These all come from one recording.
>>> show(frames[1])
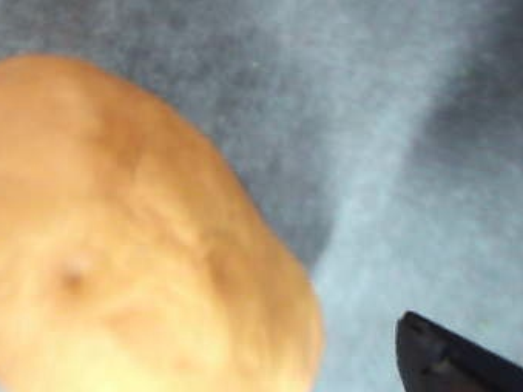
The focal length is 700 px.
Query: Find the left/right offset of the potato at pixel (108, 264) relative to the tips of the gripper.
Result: left 0.9 centimetres
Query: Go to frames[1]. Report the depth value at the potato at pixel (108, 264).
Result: 11.3 centimetres
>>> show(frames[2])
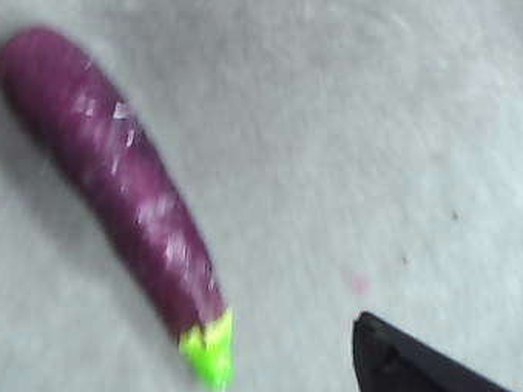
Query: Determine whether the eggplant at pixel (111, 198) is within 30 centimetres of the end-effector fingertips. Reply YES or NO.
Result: YES
